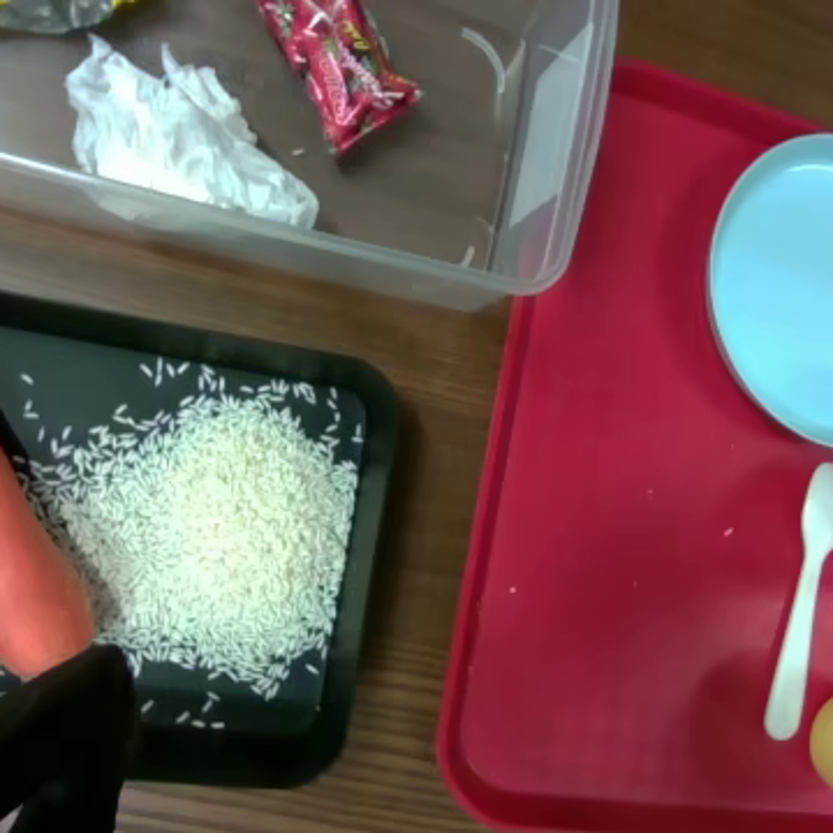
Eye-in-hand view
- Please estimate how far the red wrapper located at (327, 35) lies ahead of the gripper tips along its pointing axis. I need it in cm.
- 32.3cm.
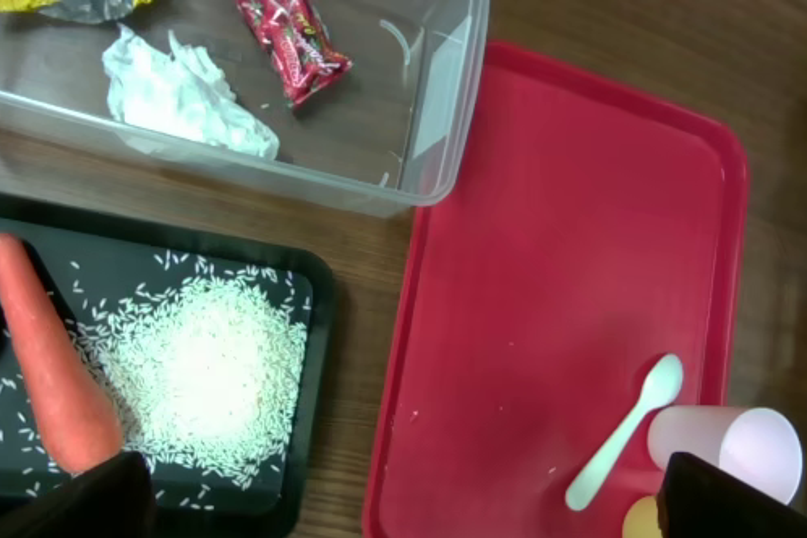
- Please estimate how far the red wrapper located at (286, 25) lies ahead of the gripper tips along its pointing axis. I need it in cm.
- 32.2cm.
